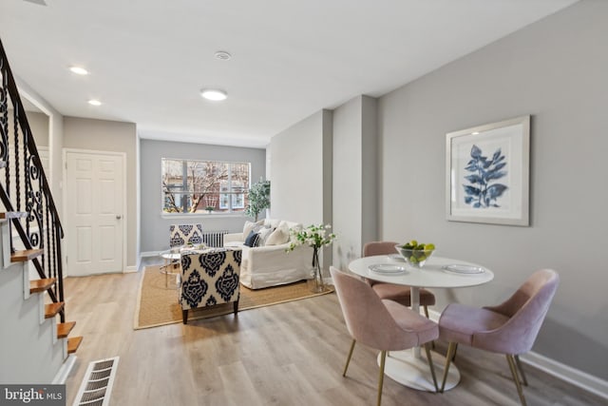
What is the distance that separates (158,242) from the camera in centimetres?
656

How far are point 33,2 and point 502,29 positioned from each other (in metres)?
3.44

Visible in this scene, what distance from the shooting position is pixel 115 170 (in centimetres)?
492

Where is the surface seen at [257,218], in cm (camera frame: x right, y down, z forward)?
(-122, 40, 761)

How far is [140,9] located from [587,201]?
3.35m

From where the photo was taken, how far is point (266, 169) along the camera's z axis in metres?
7.46

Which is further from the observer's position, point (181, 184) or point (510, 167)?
point (181, 184)

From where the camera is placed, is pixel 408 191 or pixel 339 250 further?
pixel 339 250

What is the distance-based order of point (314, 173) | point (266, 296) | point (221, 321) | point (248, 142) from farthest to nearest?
point (248, 142) > point (314, 173) > point (266, 296) > point (221, 321)

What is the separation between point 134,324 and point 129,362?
0.76m

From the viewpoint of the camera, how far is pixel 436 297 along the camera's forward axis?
3061 millimetres

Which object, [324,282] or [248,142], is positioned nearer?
[324,282]

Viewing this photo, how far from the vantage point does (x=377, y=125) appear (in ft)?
12.5

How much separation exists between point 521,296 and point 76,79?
185 inches

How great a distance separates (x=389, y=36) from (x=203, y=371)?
9.92ft

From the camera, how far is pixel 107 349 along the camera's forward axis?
8.04 feet

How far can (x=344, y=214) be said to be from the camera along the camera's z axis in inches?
160

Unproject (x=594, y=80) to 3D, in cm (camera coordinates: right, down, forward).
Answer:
(193, -81, 191)

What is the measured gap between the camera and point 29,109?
4.07m

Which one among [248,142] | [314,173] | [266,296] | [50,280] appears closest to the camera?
[50,280]

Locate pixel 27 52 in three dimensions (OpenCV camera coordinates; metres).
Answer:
(-2.53, -1.37, 2.63)

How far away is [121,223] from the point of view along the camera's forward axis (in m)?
4.96

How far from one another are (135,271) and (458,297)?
4971 millimetres
